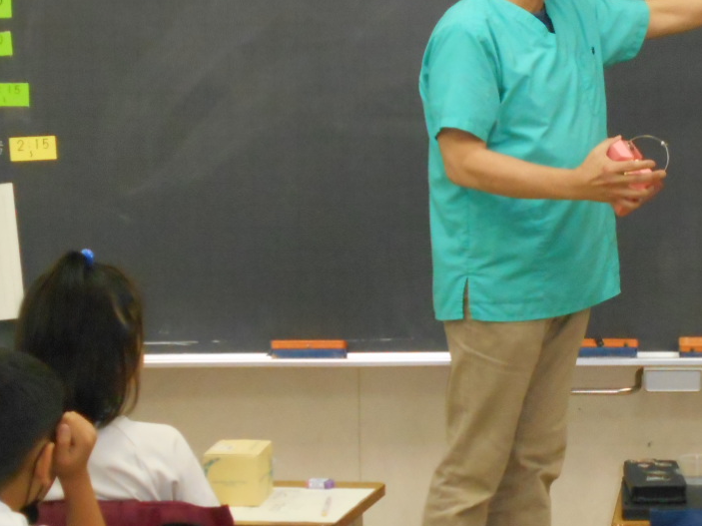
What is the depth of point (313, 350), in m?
6.74
